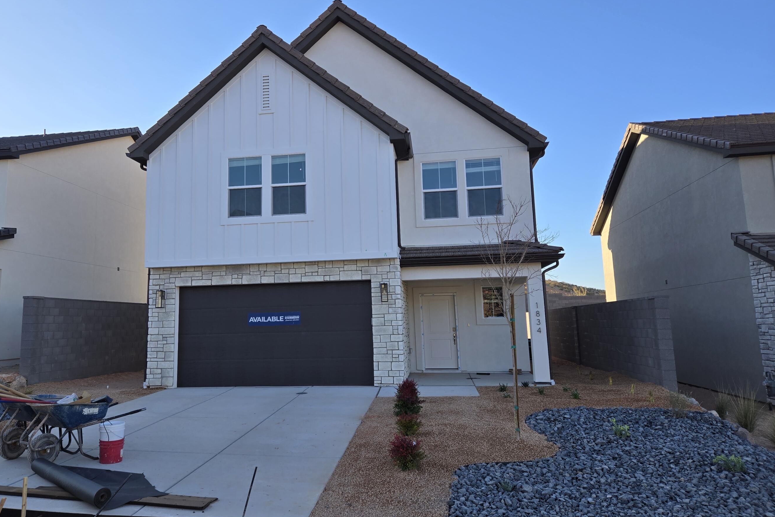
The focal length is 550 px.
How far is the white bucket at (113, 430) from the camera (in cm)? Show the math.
Edge pixels: (98, 429), (124, 429)
True size ≈ 30.5 cm
Apparent size = 124 - 98 = 26 px
Distance from the camera = focal length * true size / apparent size = 550 * 30.5 / 26 = 645.2 cm
